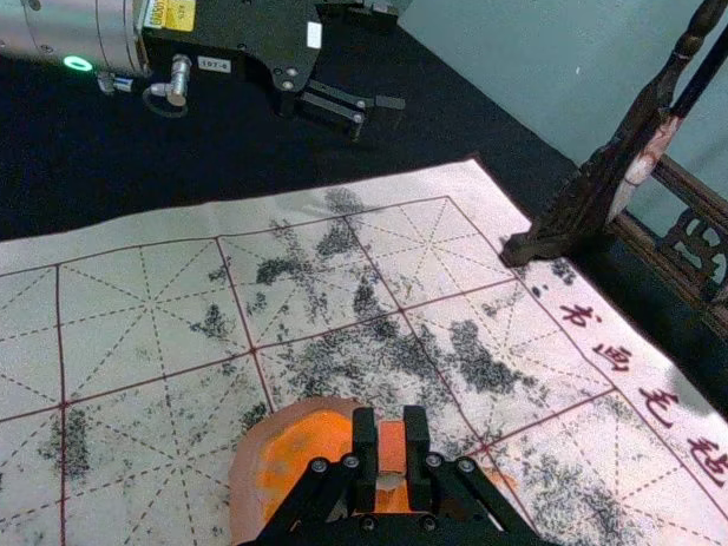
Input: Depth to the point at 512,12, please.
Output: That's 19.4 inches.
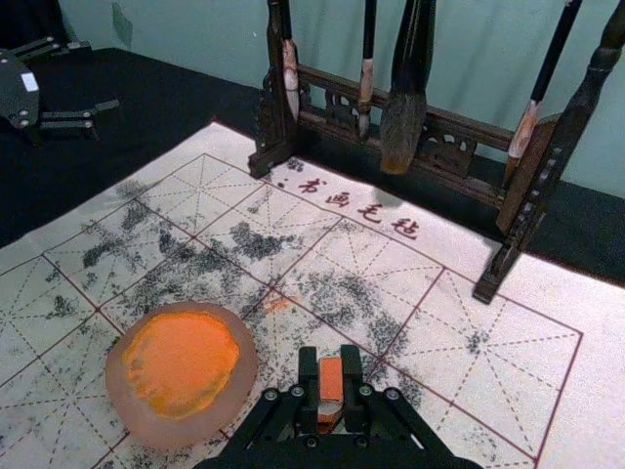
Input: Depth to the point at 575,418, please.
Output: That's 8.9 inches.
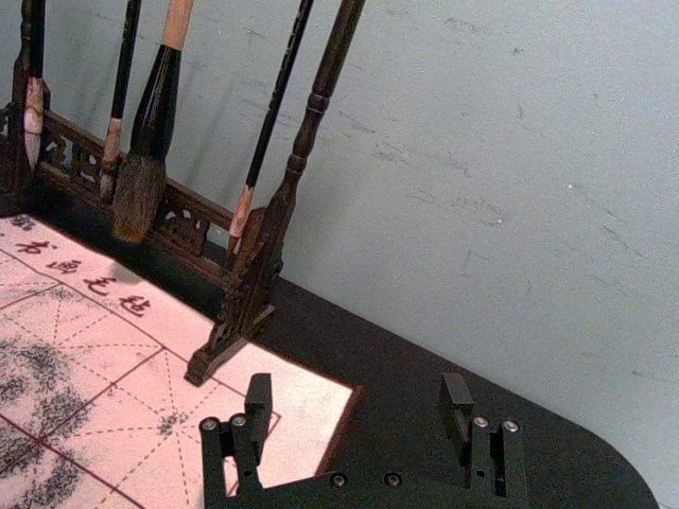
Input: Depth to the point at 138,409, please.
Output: That's 10.1 inches.
